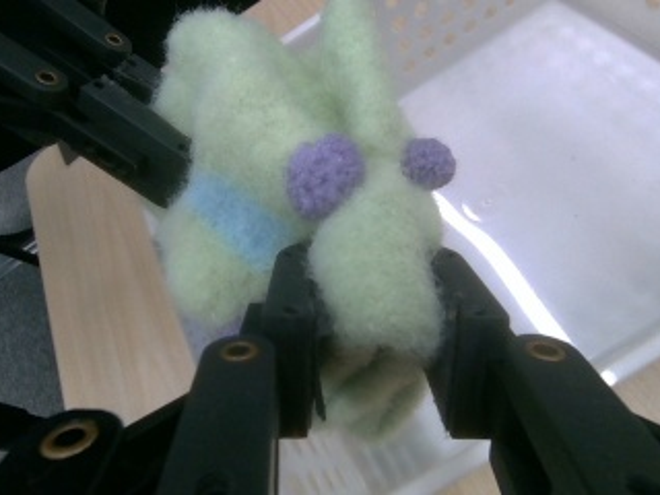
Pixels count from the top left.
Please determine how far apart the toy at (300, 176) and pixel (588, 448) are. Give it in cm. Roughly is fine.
6
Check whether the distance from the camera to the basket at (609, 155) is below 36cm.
Yes.
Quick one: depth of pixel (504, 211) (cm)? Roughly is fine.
25
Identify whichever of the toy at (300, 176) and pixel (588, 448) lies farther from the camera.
toy at (300, 176)
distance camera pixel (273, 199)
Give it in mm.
88
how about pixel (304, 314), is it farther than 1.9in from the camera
Yes.
